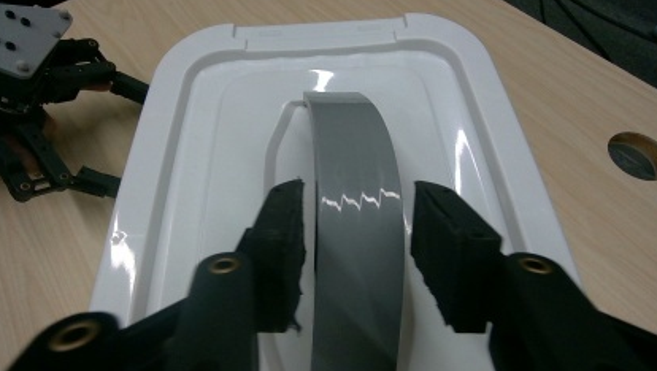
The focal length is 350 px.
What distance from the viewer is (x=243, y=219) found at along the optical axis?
0.134 metres

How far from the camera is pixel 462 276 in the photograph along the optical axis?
0.235 ft

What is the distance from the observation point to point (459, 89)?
170 mm

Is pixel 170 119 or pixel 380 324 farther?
pixel 170 119

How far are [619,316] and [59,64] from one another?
1.473ft

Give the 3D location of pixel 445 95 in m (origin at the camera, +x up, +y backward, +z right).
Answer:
(0.044, -0.170, 0.057)

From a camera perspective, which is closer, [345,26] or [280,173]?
[280,173]

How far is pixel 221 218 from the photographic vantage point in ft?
0.461

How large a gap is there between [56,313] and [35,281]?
0.109 ft

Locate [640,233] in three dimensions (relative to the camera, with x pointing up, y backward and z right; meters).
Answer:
(-0.037, -0.261, 0.238)

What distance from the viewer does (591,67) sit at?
34.2 centimetres

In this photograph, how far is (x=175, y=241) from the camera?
13.7 centimetres

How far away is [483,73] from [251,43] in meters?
0.118

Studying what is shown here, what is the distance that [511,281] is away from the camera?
0.062 metres

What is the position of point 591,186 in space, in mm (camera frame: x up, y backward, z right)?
(-1, -281, 216)

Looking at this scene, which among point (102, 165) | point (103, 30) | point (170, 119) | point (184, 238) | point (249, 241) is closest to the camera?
point (249, 241)

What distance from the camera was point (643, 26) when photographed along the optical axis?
125.3 cm

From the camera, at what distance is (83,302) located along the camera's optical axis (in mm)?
251

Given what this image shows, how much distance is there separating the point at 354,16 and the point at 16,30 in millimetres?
297

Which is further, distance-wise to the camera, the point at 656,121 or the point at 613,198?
the point at 656,121

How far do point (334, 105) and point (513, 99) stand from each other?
0.282 m

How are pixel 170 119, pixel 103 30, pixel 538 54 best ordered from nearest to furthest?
1. pixel 170 119
2. pixel 538 54
3. pixel 103 30

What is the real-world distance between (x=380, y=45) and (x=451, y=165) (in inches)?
2.90
